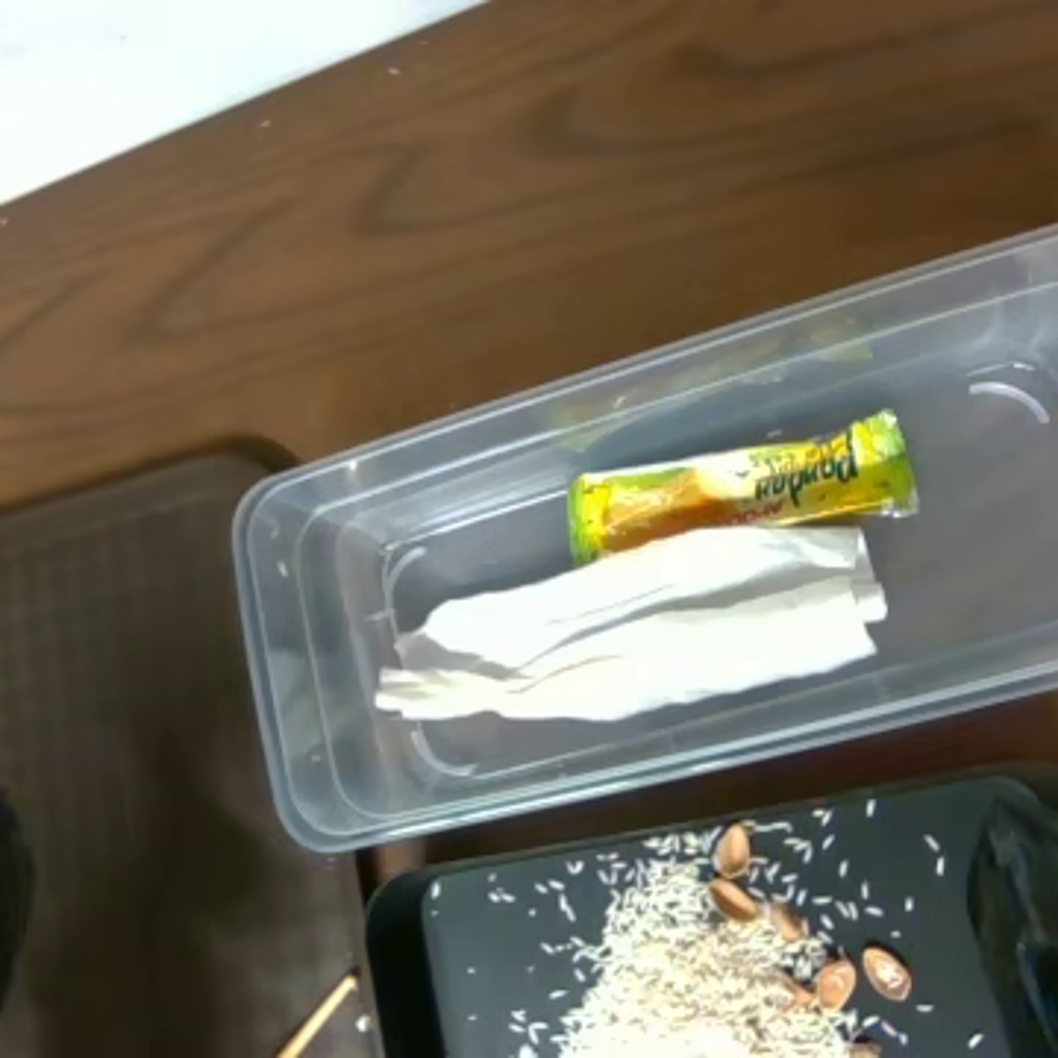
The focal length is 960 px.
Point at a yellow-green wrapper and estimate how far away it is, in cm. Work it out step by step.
Pixel: (739, 483)
Opposite edges: (568, 513), (908, 460)
Span in pixels = √((908 - 568)² + (513 - 460)²) = 344 px
Actual span ≈ 13.1 cm
Depth = focal length · actual span / span in pixels = 960 · 13.1 / 344 = 36.6 cm
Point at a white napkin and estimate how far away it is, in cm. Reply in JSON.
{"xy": [630, 636], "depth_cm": 36.8}
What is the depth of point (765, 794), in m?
0.374
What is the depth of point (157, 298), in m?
0.494
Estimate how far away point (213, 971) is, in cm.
42.3
